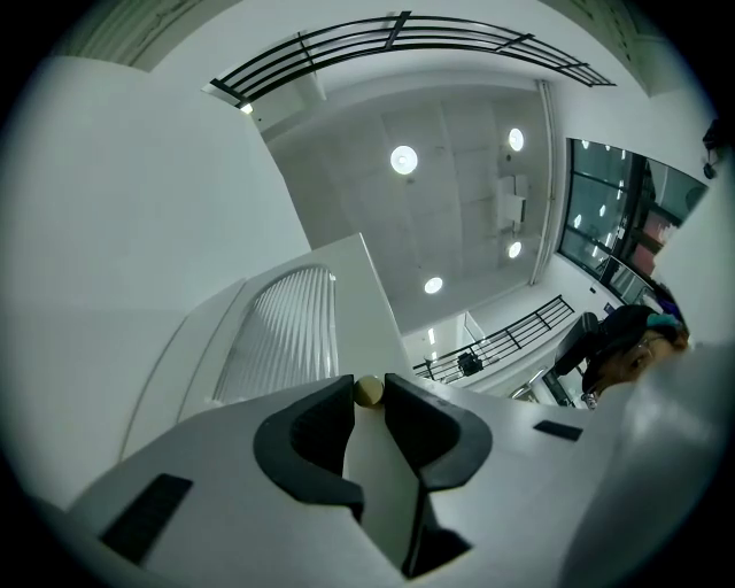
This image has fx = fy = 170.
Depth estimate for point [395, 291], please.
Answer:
About 588.8 cm from the camera.
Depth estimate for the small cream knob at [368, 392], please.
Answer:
About 10.8 cm from the camera.
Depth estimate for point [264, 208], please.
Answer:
About 109.0 cm from the camera.
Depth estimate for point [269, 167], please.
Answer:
About 140.0 cm from the camera.
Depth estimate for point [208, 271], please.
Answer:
About 50.6 cm from the camera.
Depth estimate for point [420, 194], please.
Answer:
About 423.8 cm from the camera.
